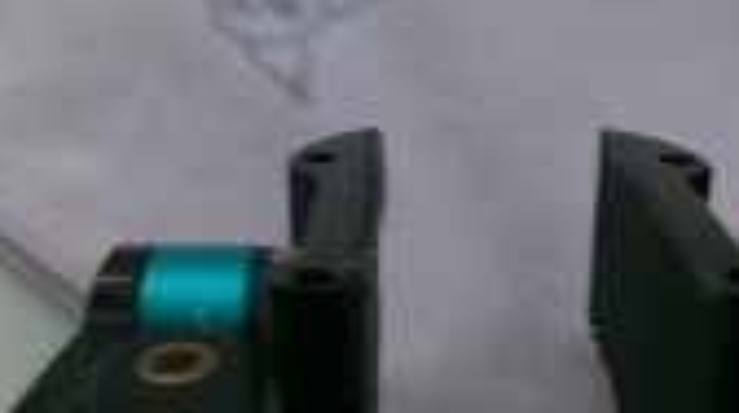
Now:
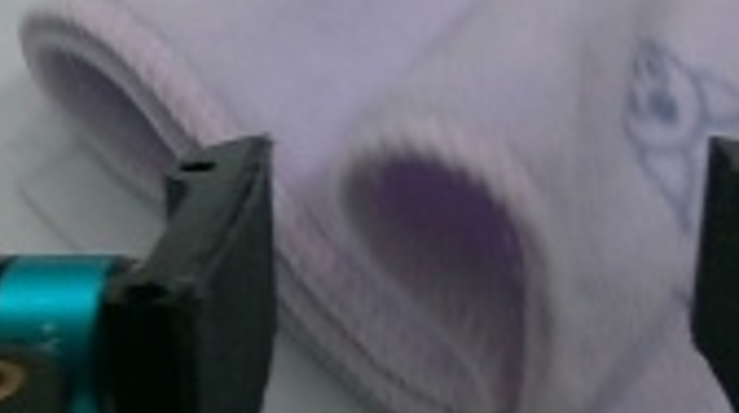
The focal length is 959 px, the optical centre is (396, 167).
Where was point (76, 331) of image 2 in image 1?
on the gripper
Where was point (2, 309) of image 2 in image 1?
on the gripper
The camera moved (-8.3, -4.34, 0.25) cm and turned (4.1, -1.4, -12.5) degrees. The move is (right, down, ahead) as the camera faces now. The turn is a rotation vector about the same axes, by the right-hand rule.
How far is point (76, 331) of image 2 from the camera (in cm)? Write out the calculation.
Same point in image 1: it moves with the camera, so can't triangulate
Depth by eye ≈ 7.6 cm
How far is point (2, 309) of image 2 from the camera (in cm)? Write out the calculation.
Same point in image 1: it moves with the camera, so can't triangulate
Depth by eye ≈ 7.8 cm
